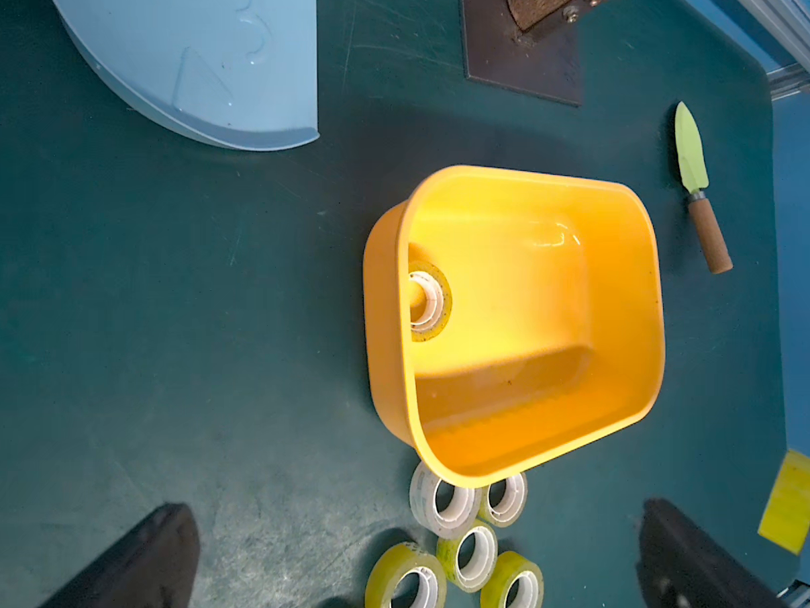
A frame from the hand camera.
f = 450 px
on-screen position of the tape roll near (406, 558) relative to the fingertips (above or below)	Below.
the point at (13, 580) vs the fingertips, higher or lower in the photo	Lower.
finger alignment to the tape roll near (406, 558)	0 inches left; 7 inches down.
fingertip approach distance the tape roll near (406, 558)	4 inches.
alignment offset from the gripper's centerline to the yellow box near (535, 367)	4 inches right; 6 inches down.
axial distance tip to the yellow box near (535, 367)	8 inches.
